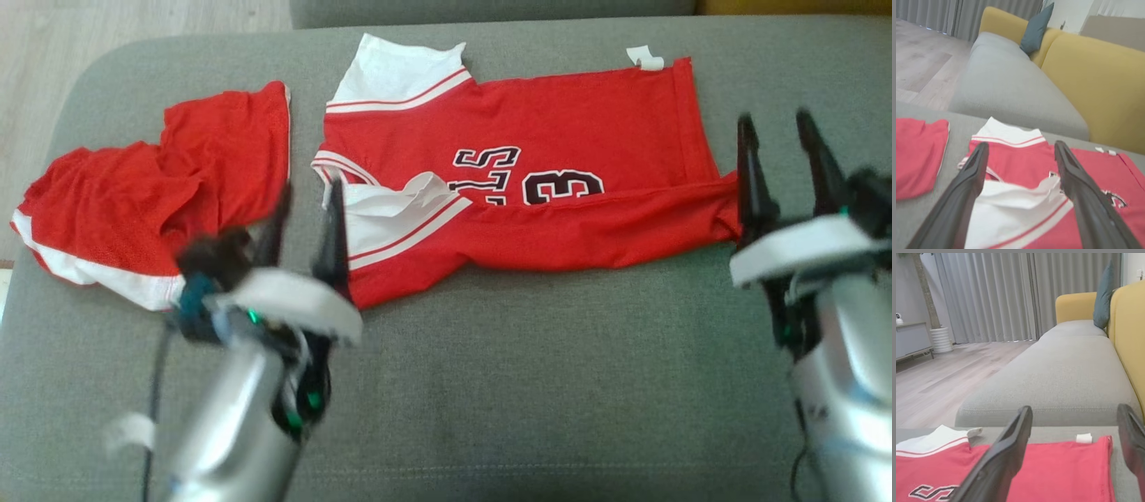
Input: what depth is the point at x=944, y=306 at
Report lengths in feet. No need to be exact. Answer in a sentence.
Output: The point at x=944, y=306 lies at roughly 13 feet from the camera.
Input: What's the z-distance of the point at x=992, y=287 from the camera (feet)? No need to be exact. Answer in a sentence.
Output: The z-distance from the camera to the point at x=992, y=287 is 12 feet.
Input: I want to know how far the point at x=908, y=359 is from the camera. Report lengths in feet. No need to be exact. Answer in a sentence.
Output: The estimated depth of the point at x=908, y=359 from the camera is 11 feet.
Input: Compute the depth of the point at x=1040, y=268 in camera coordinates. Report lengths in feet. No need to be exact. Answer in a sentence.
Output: The z-distance from the camera to the point at x=1040, y=268 is 11 feet.
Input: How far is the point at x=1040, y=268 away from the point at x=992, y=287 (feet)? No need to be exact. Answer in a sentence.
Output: A string stretched from the point at x=1040, y=268 to the point at x=992, y=287 would measure 3 feet.
